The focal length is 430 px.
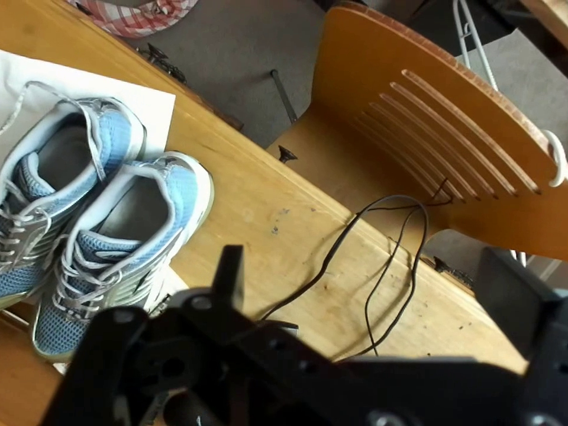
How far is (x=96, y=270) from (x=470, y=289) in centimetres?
43.2

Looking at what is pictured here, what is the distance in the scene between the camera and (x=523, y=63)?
124.5 centimetres

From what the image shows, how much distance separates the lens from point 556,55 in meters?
0.54

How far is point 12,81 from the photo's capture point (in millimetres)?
463

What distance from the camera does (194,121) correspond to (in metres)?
0.48

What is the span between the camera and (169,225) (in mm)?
407

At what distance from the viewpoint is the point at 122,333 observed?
99mm

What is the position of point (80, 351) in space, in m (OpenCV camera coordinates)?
(-0.044, 0.030, 0.094)

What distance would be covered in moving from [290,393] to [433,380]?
32 mm

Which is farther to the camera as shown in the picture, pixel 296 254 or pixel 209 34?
pixel 209 34

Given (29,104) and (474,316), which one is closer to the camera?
(29,104)

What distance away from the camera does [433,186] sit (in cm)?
70.4

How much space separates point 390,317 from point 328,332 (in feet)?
0.25

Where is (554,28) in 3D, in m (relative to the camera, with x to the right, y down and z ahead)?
(0.302, -0.206, 0.493)

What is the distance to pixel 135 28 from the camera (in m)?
1.12

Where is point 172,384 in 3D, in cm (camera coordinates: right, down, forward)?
(-3.0, 4.6, 11.5)

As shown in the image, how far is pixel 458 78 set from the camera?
1.418 feet

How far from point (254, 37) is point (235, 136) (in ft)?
2.59

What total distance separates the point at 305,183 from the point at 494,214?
0.28m

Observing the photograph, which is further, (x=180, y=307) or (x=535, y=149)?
(x=535, y=149)

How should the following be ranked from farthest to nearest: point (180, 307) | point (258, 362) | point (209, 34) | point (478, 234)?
point (209, 34), point (478, 234), point (180, 307), point (258, 362)

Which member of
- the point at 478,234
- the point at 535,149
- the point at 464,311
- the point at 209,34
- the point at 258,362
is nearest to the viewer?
the point at 258,362

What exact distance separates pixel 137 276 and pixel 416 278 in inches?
12.40
